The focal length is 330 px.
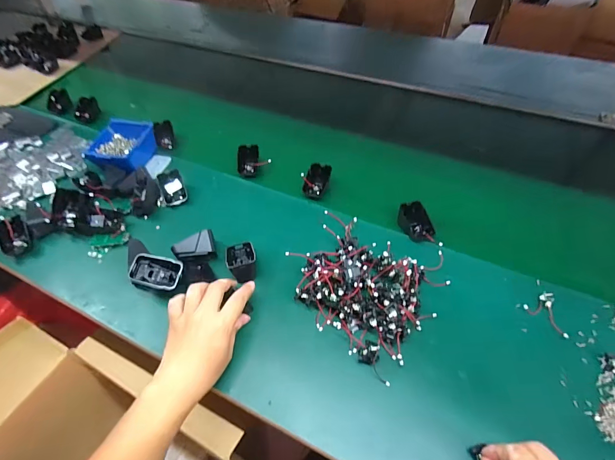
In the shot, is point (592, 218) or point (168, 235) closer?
point (168, 235)

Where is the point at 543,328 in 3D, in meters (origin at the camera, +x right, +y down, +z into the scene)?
(0.327, 0.136, 0.459)

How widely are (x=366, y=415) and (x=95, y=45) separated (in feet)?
4.23

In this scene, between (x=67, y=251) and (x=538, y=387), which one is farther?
(x=67, y=251)

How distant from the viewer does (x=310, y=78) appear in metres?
1.13

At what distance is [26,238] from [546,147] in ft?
3.81

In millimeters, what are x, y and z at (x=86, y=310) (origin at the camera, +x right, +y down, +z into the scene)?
(-333, 121, 501)

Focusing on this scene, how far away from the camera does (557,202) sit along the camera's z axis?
86.3 cm

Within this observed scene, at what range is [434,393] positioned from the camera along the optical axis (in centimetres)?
41.8

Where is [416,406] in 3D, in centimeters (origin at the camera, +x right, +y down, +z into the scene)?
(13.4, 21.9, 41.1)

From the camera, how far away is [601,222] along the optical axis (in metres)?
0.75

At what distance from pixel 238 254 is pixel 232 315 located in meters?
0.14

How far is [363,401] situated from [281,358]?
4.65 inches

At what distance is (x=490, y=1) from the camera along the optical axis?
1.71 m

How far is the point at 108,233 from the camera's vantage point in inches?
23.12

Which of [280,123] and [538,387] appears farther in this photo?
[280,123]

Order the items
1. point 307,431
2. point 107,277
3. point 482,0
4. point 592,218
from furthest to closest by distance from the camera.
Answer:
point 482,0, point 592,218, point 107,277, point 307,431

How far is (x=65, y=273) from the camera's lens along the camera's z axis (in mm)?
547

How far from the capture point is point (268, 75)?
1112mm

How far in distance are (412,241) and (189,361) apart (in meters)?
0.38

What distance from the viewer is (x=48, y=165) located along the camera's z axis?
693mm

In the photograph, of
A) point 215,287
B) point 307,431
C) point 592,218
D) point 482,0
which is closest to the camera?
point 307,431

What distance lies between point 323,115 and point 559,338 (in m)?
0.97
